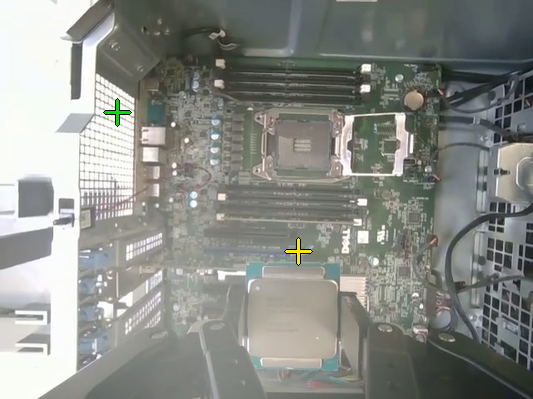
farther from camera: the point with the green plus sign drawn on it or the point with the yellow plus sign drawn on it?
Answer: point with the yellow plus sign drawn on it
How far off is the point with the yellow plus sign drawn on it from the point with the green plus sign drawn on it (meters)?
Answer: 0.219
